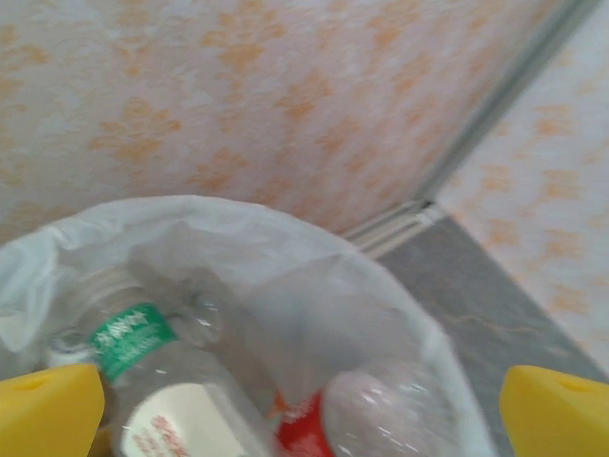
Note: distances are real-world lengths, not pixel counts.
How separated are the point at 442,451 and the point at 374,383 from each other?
4.6cm

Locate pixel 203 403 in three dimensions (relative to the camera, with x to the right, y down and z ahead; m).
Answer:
(-0.046, 0.080, 0.182)

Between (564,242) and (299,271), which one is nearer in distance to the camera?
(299,271)

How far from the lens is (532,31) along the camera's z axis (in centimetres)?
51.5

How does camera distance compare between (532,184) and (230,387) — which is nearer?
(230,387)

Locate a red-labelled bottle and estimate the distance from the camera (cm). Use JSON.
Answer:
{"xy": [306, 449], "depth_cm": 20.2}

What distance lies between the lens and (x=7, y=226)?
24.4cm

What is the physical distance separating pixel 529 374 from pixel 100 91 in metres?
0.229

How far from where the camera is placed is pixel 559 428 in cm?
7.5

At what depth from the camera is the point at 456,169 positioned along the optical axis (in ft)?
2.324

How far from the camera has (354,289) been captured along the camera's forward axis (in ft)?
0.816

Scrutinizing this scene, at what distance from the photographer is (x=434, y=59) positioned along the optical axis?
1.368ft

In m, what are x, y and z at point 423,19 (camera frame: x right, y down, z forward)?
(0.102, -0.179, 0.348)

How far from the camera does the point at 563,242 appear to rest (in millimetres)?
621

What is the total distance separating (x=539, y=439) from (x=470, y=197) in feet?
2.259

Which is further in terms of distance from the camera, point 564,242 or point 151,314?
point 564,242

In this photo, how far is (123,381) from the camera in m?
0.188

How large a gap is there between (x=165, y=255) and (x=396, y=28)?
25.8 cm
